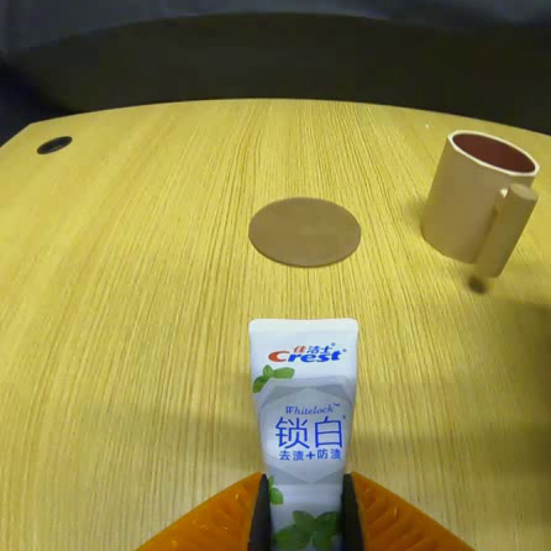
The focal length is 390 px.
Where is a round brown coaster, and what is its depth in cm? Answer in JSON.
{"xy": [304, 231], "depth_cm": 31.4}
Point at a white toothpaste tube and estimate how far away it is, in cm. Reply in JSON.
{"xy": [304, 413], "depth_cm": 12.5}
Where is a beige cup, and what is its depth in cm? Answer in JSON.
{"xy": [471, 197], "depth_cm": 26.4}
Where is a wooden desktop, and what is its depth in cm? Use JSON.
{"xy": [45, 339], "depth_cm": 23.0}
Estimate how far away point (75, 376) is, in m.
0.217
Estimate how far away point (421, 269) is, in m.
0.300
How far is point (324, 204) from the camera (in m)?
0.342
